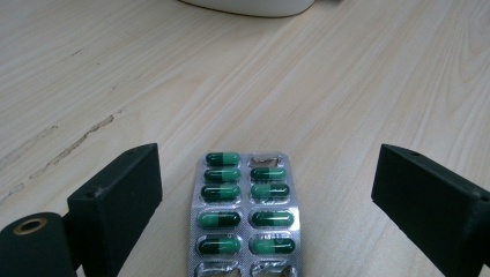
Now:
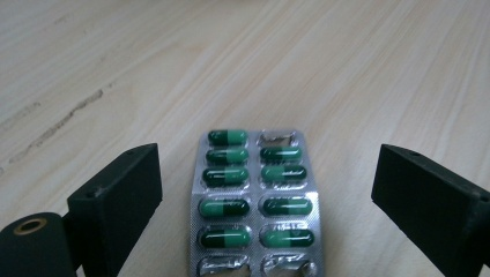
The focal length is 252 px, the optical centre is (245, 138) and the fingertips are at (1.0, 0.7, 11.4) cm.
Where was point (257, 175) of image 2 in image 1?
[248, 192]
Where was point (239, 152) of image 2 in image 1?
[233, 172]
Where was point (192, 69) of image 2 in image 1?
[193, 99]
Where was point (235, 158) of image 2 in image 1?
[229, 177]
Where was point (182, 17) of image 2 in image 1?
[184, 53]
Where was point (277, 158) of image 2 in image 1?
[265, 178]
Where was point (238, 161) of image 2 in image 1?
[232, 179]
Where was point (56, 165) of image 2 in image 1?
[70, 181]
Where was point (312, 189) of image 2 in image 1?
[294, 205]
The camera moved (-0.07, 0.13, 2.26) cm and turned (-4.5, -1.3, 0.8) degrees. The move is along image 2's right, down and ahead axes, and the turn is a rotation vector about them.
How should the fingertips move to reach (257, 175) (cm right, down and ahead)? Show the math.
Same point in image 1: (248, 192)
Lens distortion: small
With the camera's turn undone = (248, 192) rotated by (4.5, 1.3, -0.8) degrees = (254, 172)
Parallax in x = 254 − 257 = -3 px, too small to triangulate
Estimated depth ≈ 12.6 cm
Right of the camera = (x − centre x) × depth ÷ focal length = (257 − 245) × 12.6 ÷ 252 = 0.6 cm
Down from the camera = (y − centre y) × depth ÷ focal length = (175 − 138) × 12.6 ÷ 252 = 1.8 cm
Offset = (right, down, depth) − fingertips = (0.6, 1.8, 12.6) − (1.0, 0.7, 11.4) = (-0.4, 1.1, 1.2) cm
Between the fingers? maybe
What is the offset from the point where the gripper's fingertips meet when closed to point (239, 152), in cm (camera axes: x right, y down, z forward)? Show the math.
Same point in image 1: (233, 172)
Lens distortion: small
With the camera's turn undone = (233, 172) rotated by (4.5, 1.3, -0.8) degrees = (239, 152)
Parallax in x = 239 − 239 = 0 px, too small to triangulate
Estimated depth ≈ 13.1 cm
Right of the camera = (x − centre x) × depth ÷ focal length = (239 − 245) × 13.1 ÷ 252 = -0.3 cm
Down from the camera = (y − centre y) × depth ÷ focal length = (152 − 138) × 13.1 ÷ 252 = 0.7 cm
Offset = (right, down, depth) − fingertips = (-0.3, 0.7, 13.1) − (1.0, 0.7, 11.4) = (-1.3, 0.0, 1.7) cm
Between the fingers? no
